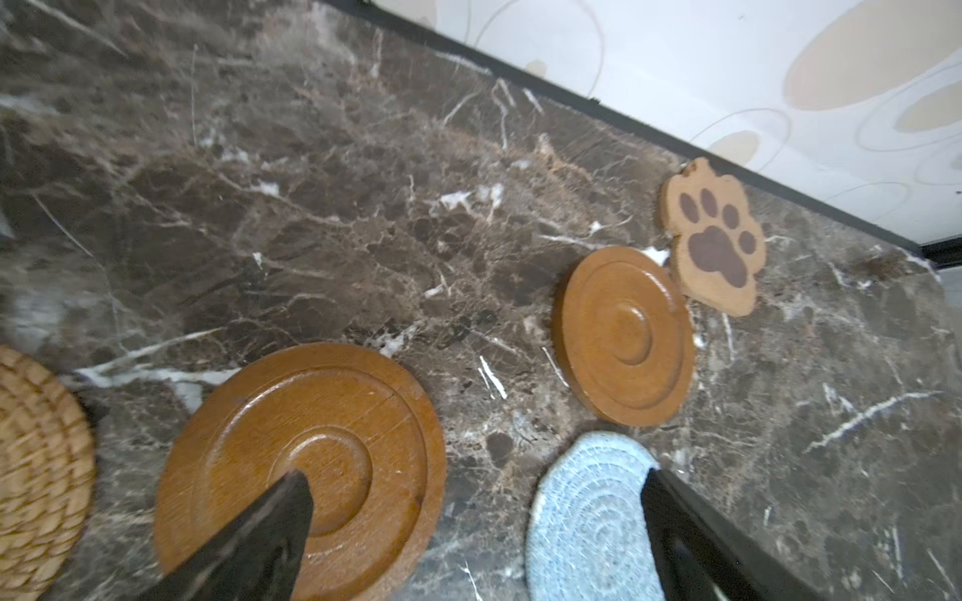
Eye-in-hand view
Is the blue-grey knitted round further left than the gripper is? Write 1 for yes and 0 for no. 0
Is the brown disc @ 325,409 further left than the gripper is? Write 1 for yes and 0 for no. 1
How far ahead of the fingertips, along the gripper's axis, is the brown disc @ 325,409? about 2.1 inches
wrist cam says up or down from the gripper's centerline for the blue-grey knitted round? down
If we only count the gripper's forward direction, how far is the blue-grey knitted round from the fingertips? about 1.8 inches
